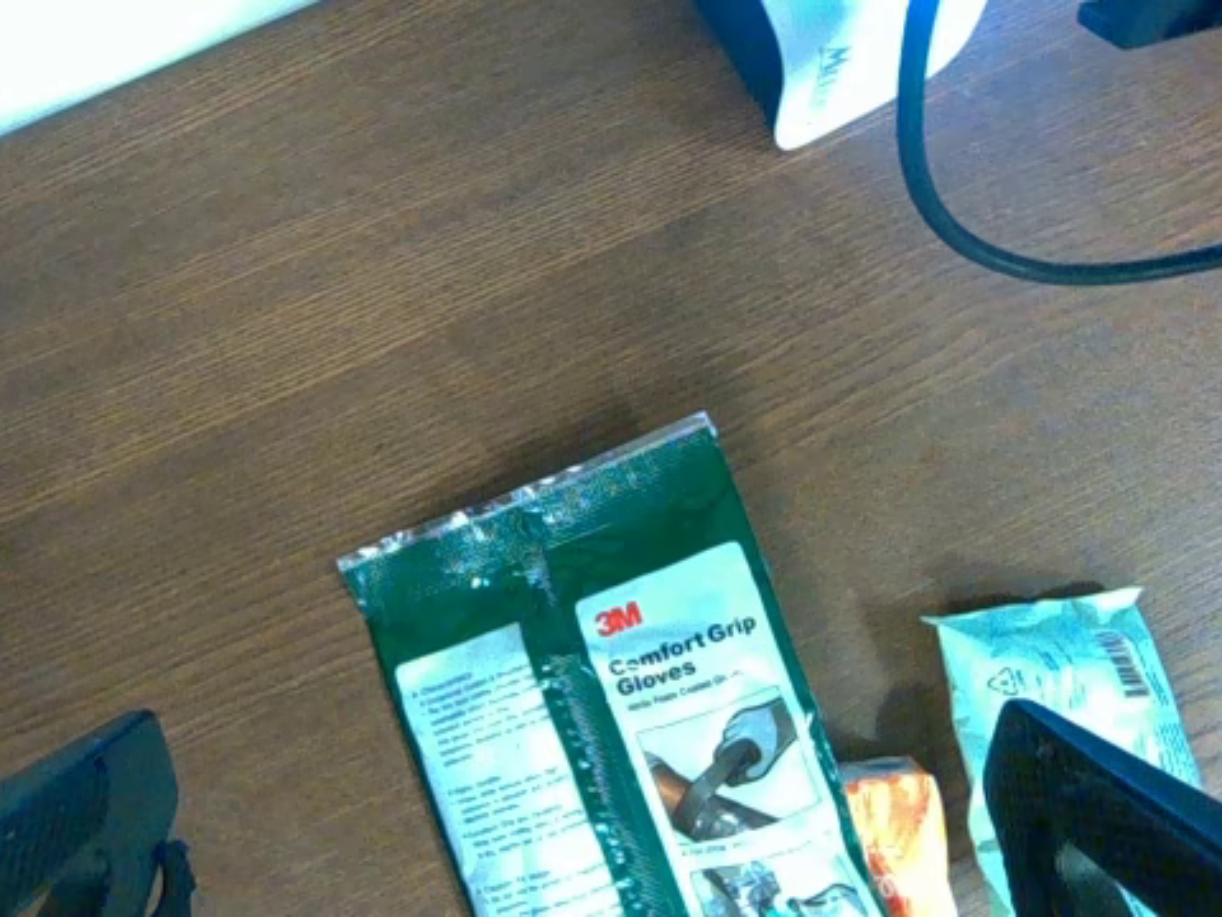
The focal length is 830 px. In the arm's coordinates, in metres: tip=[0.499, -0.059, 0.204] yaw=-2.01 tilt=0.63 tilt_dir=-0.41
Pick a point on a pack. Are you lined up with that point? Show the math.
Pack: at (614, 729)
Spot straight below the gripper: (591, 655)
Offset right in the picture ≈ 0.008 m
Offset up in the picture ≈ -0.024 m
Picture right, in the arm's axes = (cos(yaw), sin(yaw)) = (cos(-2.01), sin(-2.01)) = (-0.425, -0.905)
Picture up, in the arm's axes = (-sin(yaw), cos(yaw)) = (0.905, -0.425)
Move = offset right · picture right + offset up · picture up = 0.008 · (-0.425, -0.905) + (-0.024) · (0.905, -0.425) = (-0.025, 0.003) m
Target = tip + move = (0.499, -0.059) + (-0.025, 0.003) = (0.474, -0.056) m
Length of the move = √((-0.025)² + 0.003²) = 0.025 m
Lined up (within 0.02 m)? 0.025 ≥ 0.02, so no
